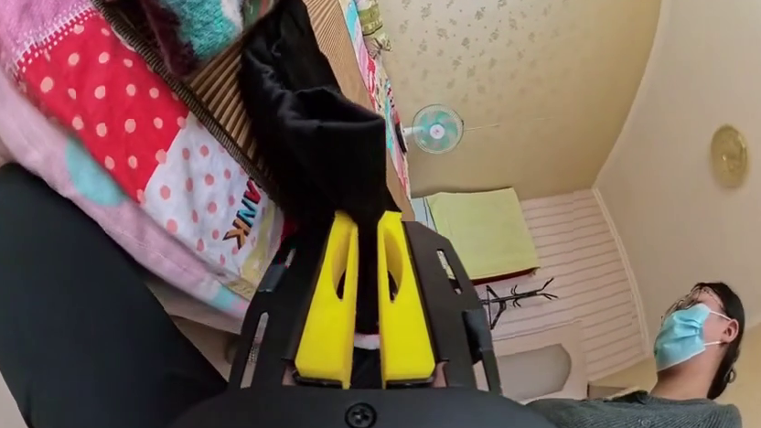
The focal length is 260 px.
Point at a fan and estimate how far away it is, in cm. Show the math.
Location: (437, 129)
Edge pixels: (416, 114), (457, 144)
Size in the image = sqrt((457 - 416)^2 + (144 - 114)^2) = 51 px
Physical size ≈ 45.8 cm
Distance = focal length * physical size / size in the image = 260 * 45.8 / 51 = 233.5 cm
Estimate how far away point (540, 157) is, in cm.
292.2
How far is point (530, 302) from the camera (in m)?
2.846
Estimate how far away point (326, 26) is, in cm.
70.5
